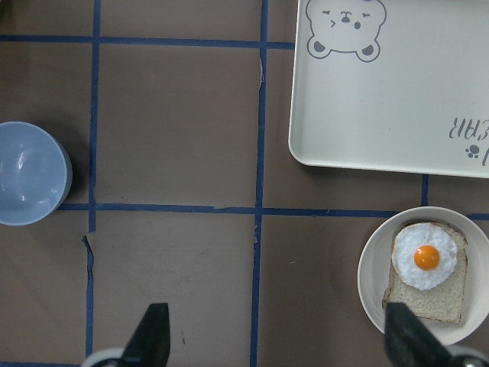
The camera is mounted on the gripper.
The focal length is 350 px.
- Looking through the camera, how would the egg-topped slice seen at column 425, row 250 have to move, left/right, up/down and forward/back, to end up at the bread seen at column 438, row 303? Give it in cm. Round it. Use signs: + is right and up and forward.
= [+3, -8, +2]
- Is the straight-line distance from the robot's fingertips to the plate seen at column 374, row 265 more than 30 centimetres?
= Yes.
